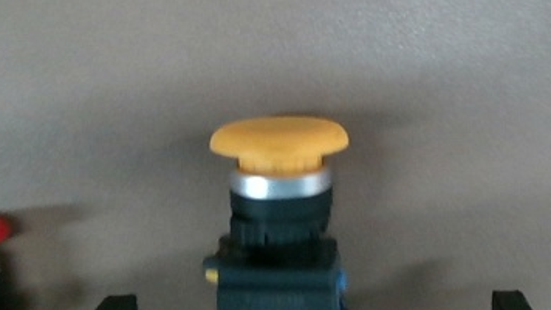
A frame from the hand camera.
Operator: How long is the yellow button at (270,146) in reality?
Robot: It's about 4.0 cm long.
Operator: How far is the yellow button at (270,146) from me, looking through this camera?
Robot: Around 17.3 cm.
